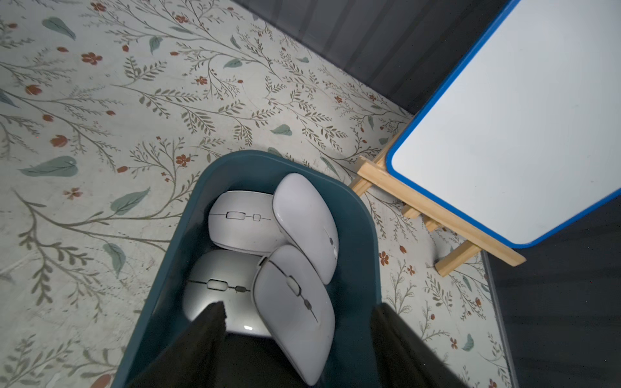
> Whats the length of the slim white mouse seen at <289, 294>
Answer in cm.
9.4
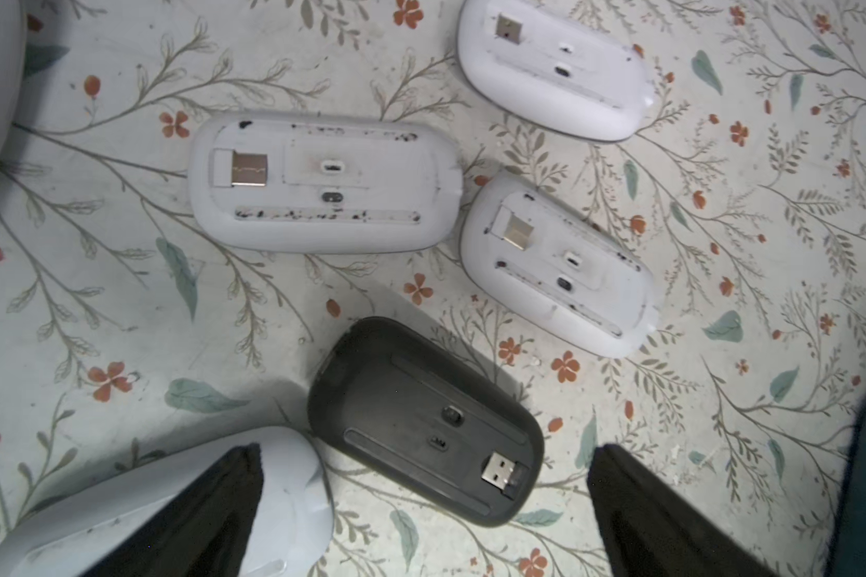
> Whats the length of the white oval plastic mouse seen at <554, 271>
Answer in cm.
10.8
